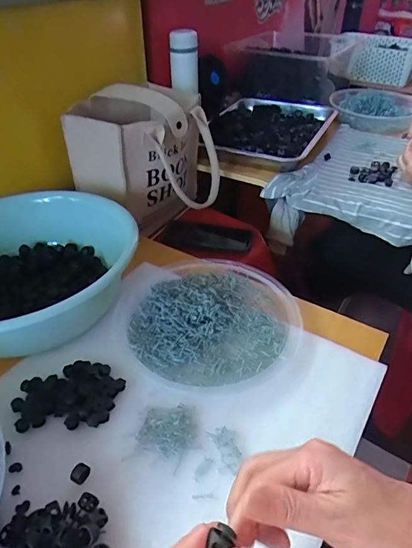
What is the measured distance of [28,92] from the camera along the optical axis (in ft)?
2.771

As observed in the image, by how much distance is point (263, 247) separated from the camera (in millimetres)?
808

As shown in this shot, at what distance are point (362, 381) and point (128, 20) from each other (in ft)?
2.596

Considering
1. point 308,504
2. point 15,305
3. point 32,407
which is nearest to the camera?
point 308,504

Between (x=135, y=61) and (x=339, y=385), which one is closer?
(x=339, y=385)

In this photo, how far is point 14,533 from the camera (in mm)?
364

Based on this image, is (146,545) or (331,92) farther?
(331,92)

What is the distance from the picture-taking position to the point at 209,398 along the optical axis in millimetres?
472

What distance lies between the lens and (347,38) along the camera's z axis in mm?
1188

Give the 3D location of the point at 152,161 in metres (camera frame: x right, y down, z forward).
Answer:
(-0.094, -0.197, 0.724)

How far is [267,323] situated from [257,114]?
25.65 inches

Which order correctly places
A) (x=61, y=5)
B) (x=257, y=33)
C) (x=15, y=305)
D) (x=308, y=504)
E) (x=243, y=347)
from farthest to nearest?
(x=257, y=33) > (x=61, y=5) > (x=15, y=305) > (x=243, y=347) > (x=308, y=504)

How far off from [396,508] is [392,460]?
56.1 centimetres

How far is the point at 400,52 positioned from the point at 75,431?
4.126ft

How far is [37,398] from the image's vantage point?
467 mm

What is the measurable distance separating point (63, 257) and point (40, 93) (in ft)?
1.403

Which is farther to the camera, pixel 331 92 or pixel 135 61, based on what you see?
pixel 331 92

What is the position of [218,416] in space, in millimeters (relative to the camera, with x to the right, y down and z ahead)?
(14, 158, 456)

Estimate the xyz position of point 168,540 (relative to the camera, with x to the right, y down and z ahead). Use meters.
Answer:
(-0.034, 0.241, 0.373)

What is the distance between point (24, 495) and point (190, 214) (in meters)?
0.569

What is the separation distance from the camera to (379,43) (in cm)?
118.7

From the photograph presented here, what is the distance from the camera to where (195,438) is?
17.37 inches

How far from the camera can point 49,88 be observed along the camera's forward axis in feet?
2.855
